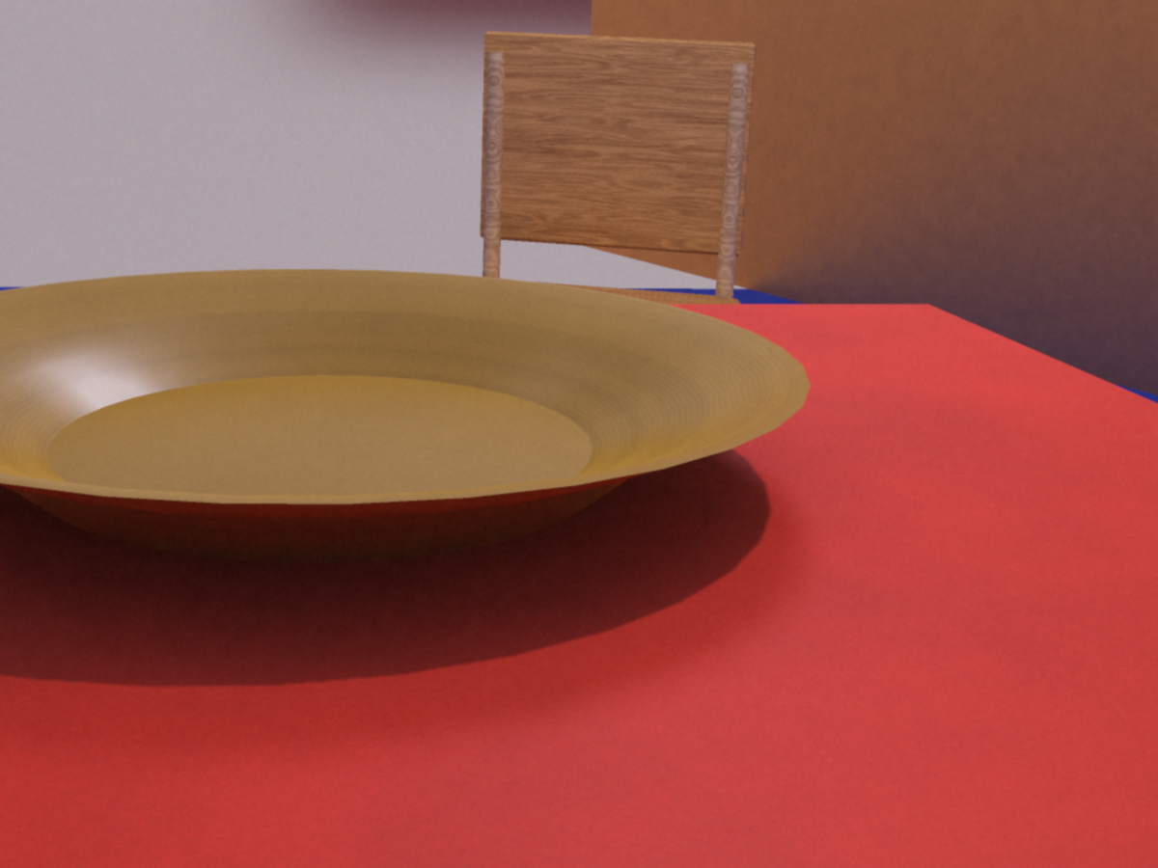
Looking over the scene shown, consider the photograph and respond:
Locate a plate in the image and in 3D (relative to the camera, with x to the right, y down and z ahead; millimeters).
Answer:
[359, 406], at (-40, -5, 262)

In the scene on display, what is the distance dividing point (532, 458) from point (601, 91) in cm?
204.0

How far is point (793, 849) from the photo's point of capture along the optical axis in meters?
0.133

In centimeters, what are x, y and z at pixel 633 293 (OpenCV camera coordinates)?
(8.6, -22.2, 225.2)

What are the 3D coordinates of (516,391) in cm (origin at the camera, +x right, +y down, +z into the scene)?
(-1.2, -0.8, 27.5)

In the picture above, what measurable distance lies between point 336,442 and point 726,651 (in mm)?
91

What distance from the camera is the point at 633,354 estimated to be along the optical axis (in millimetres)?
273

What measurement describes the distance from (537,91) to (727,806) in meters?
2.161

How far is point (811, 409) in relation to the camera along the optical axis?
0.290 meters

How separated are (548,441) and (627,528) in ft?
0.113

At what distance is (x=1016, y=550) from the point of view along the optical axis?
214mm

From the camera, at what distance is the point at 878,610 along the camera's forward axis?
0.189 meters

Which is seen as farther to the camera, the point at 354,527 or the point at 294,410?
the point at 294,410

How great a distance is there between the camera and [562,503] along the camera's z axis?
202mm

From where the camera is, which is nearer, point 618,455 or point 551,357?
point 618,455

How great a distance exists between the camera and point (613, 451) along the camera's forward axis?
0.234m

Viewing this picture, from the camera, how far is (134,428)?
0.794 ft

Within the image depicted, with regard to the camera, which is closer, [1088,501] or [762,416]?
[762,416]
